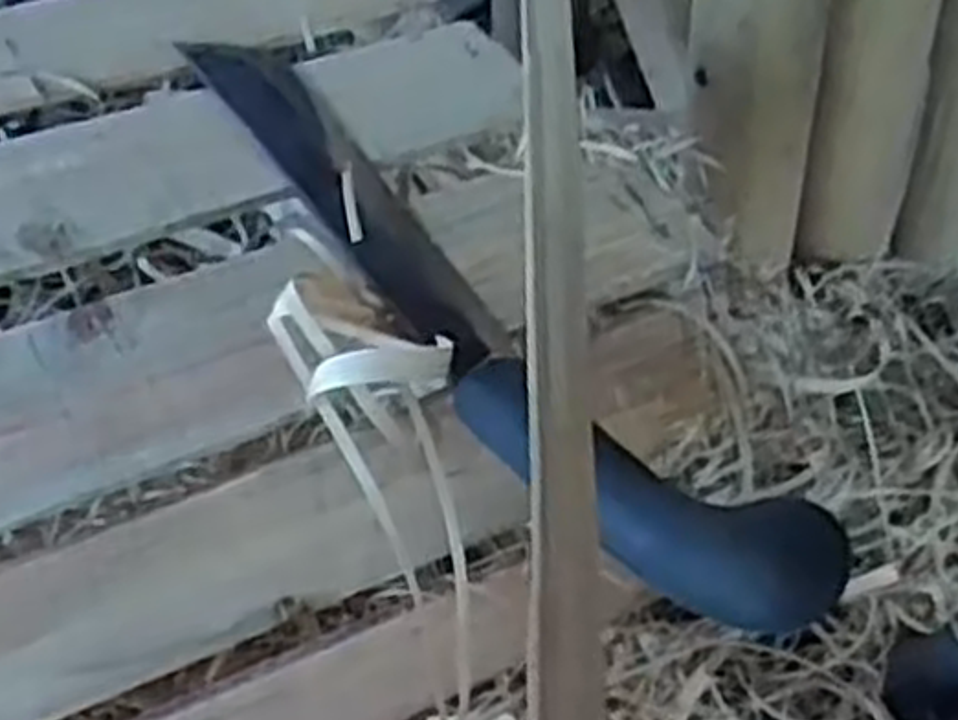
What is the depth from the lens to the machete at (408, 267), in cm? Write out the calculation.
Opposite edges: (175, 42), (839, 597)
Actual size across the view ≈ 34.3 cm
Size in pixels = √((839 - 175)² + (597 - 42)²) = 865 px
Focal length ≈ 1350 px
Depth = focal length · actual size / size in pixels = 1350 · 34.3 / 865 = 53.5 cm
